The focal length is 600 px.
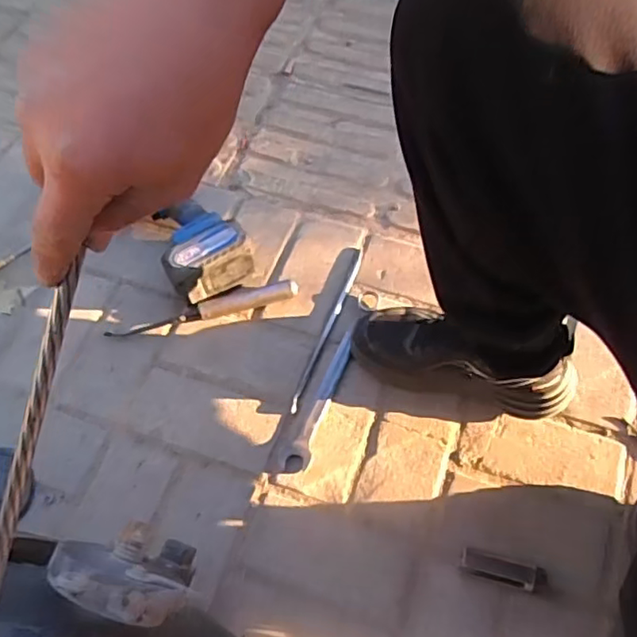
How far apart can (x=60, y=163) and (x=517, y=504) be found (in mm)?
603

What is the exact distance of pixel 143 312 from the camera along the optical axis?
81.4cm

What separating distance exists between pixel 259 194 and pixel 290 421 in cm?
36.7

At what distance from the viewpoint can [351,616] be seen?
0.612m

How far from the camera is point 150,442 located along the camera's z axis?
71.4cm

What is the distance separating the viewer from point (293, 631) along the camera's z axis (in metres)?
0.606

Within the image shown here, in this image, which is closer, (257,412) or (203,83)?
(203,83)

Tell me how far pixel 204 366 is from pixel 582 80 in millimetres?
532

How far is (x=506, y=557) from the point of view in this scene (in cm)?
62.3

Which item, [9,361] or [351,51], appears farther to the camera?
[351,51]

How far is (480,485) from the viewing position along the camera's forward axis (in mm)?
672

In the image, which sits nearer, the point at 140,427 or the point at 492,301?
the point at 492,301

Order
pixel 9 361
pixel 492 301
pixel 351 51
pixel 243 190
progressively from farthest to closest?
pixel 351 51 → pixel 243 190 → pixel 9 361 → pixel 492 301

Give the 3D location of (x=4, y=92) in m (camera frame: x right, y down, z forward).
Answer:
(-0.511, -0.361, 1.029)

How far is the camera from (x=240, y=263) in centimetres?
79.1

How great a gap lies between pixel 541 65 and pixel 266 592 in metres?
0.551

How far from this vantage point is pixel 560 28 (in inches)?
14.21

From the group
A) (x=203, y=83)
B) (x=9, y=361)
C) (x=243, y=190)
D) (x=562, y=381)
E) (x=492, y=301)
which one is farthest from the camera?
(x=243, y=190)

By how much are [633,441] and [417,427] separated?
0.845 ft

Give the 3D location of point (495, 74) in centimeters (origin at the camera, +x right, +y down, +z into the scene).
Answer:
(10.7, -14.4, 37.7)

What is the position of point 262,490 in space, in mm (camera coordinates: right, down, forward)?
(-66, 204, 680)

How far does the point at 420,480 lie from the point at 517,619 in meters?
0.178

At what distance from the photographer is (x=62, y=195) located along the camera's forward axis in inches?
9.43
